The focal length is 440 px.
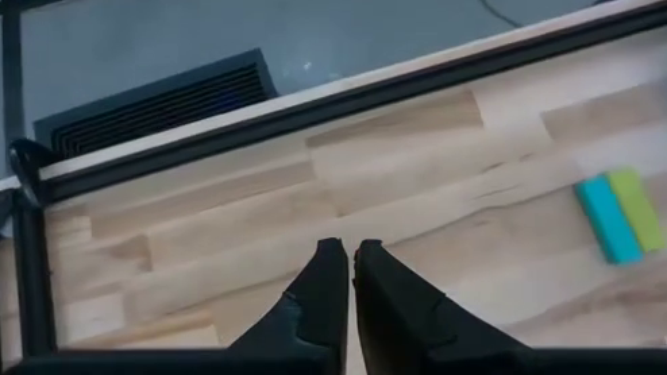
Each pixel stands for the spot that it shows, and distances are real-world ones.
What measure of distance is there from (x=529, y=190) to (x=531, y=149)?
4.2 centimetres

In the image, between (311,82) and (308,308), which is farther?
(311,82)

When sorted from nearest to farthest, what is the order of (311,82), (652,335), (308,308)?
(308,308)
(652,335)
(311,82)

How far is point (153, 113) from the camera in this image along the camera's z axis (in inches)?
31.25

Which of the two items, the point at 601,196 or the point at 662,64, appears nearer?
the point at 601,196

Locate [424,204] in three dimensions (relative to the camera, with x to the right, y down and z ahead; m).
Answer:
(0.085, 0.016, 0.418)

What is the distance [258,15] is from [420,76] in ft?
3.885

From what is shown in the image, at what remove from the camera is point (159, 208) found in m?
0.428

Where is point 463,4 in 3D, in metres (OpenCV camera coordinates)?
(0.422, -0.595, 1.432)

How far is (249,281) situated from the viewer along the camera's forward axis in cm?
40.6

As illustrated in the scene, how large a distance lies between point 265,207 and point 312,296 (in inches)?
13.99

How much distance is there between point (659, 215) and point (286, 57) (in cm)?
119.2

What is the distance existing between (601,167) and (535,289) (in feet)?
0.437

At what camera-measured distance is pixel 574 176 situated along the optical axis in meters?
0.419

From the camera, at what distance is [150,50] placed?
1.449 meters

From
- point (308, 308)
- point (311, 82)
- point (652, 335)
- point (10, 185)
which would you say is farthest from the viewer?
point (311, 82)

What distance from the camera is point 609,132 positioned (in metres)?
0.428

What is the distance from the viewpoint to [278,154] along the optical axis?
437 millimetres

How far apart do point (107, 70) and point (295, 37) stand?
0.648 meters

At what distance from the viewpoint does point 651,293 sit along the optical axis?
390mm

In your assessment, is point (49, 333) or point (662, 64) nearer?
point (49, 333)

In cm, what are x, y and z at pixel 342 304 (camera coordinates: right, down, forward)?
(0.1, 1.9, 7.2)

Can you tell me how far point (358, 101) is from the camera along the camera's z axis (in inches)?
17.00
